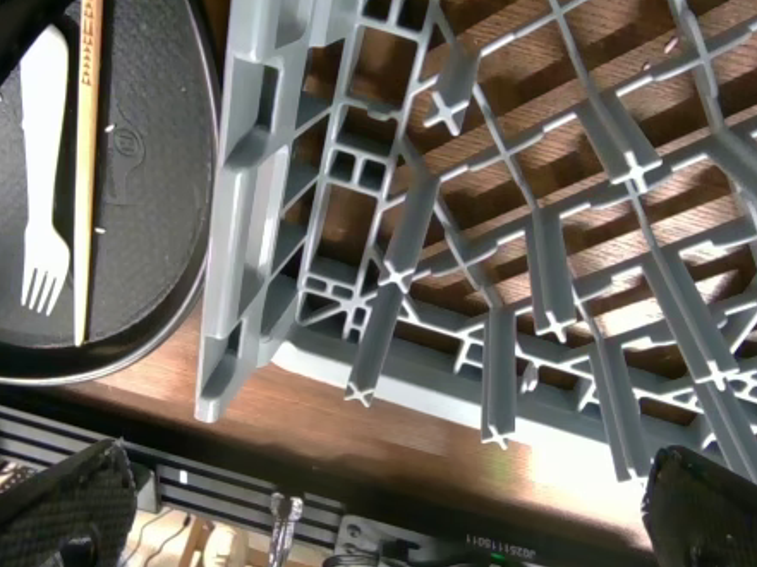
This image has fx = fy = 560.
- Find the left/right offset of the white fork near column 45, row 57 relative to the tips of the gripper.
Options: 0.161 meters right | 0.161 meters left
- 0.161 meters left
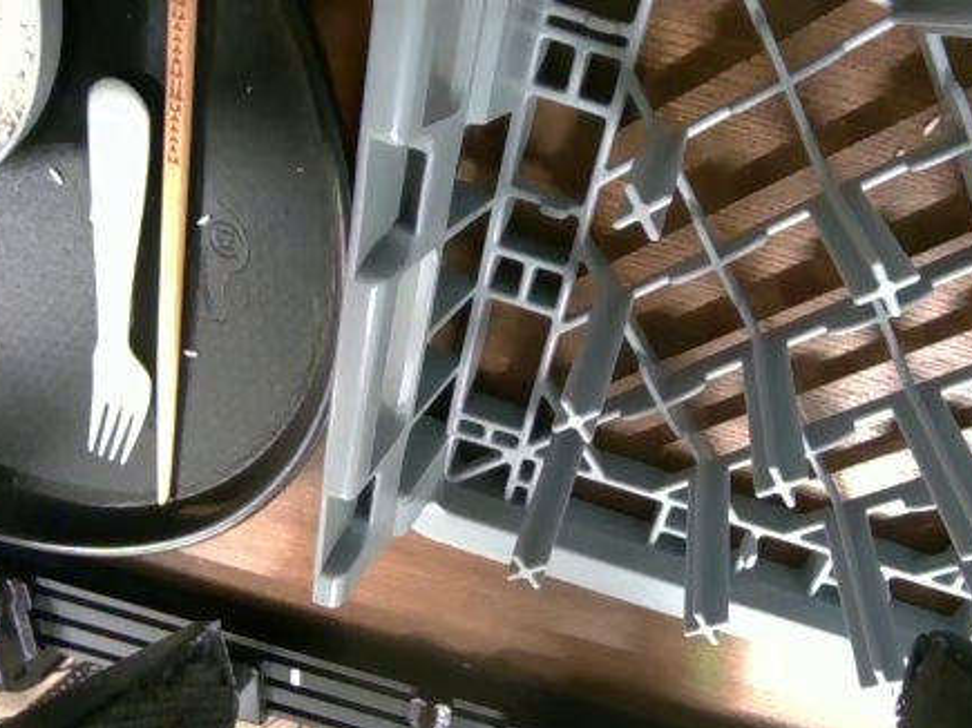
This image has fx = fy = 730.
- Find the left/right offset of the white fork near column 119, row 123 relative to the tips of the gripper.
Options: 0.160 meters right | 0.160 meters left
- 0.160 meters left
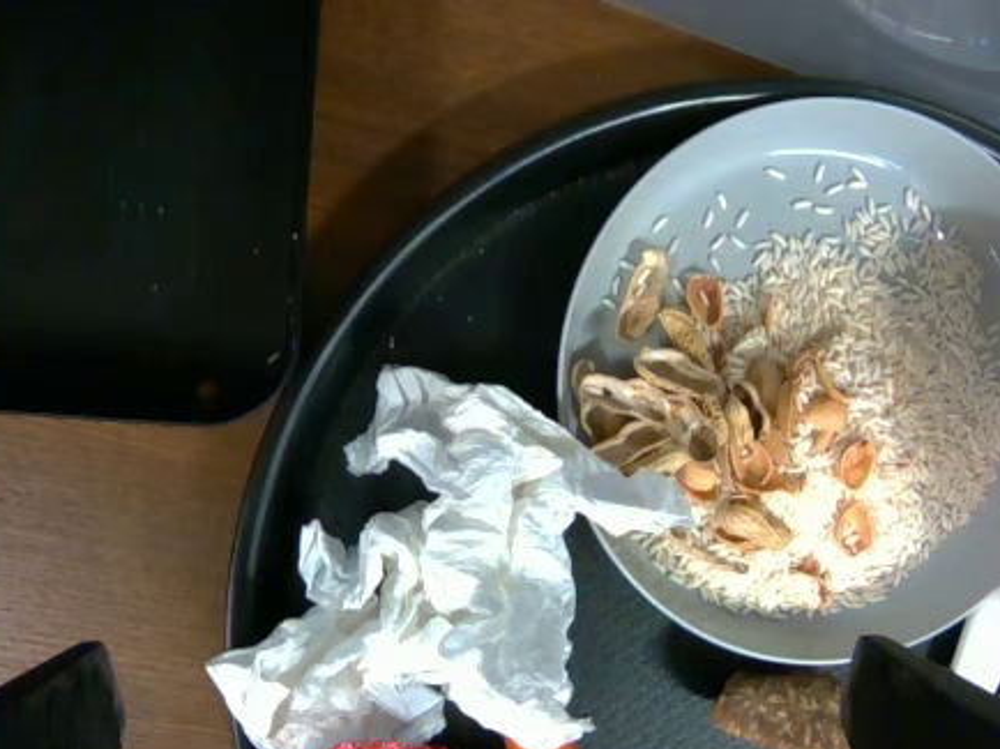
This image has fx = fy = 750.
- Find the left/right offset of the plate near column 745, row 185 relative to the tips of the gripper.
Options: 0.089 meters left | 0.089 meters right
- 0.089 meters right
